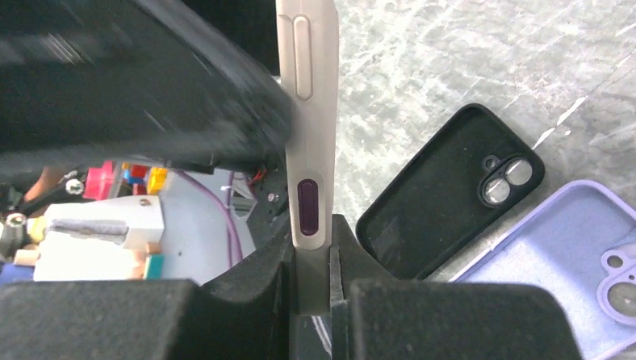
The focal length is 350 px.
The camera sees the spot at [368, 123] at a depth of 33.5 centimeters.
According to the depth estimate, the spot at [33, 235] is 245.4 centimeters from the camera.
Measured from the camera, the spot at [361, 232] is 31.2 centimeters away.
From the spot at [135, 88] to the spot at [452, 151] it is 22.9 centimeters.
